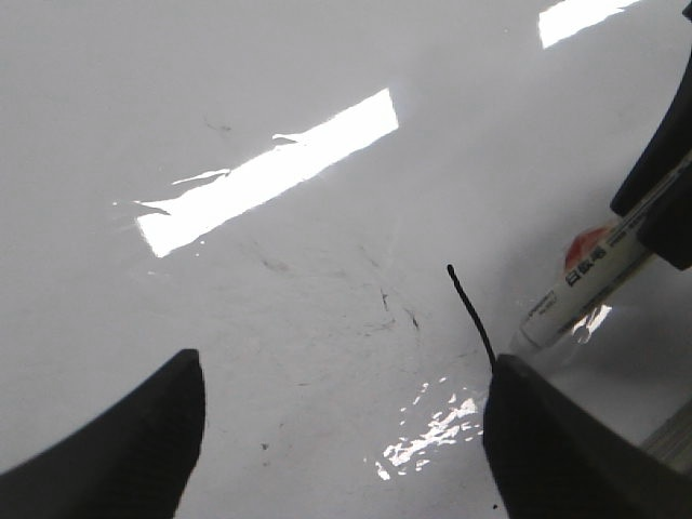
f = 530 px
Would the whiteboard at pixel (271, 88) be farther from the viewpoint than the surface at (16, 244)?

yes

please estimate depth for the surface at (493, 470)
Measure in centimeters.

10.9 centimeters

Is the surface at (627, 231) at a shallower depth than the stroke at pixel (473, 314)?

yes

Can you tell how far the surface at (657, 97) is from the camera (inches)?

11.8 inches

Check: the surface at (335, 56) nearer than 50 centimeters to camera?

yes

